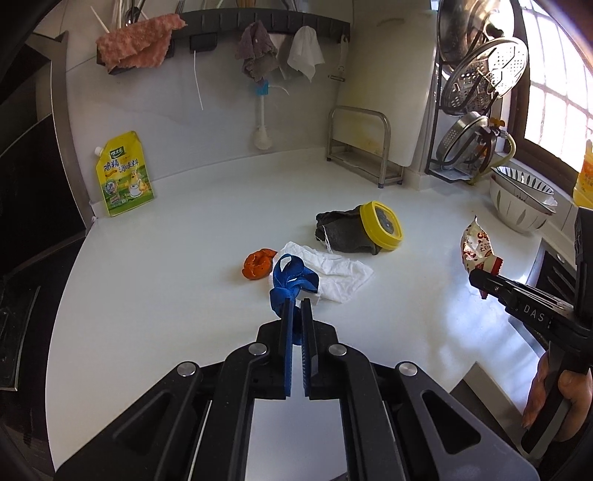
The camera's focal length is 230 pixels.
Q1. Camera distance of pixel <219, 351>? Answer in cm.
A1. The camera is 18.9 cm from pixel <219, 351>.

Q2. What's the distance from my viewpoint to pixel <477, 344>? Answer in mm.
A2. About 176 mm.

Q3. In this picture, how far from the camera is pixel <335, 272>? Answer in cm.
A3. 26.4 cm, roughly.

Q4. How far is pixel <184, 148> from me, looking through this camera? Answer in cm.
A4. Somewhere near 44.8 cm.

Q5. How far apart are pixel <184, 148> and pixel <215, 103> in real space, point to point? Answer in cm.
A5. It comes to 12.8 cm.

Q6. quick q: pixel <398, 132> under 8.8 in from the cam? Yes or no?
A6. No

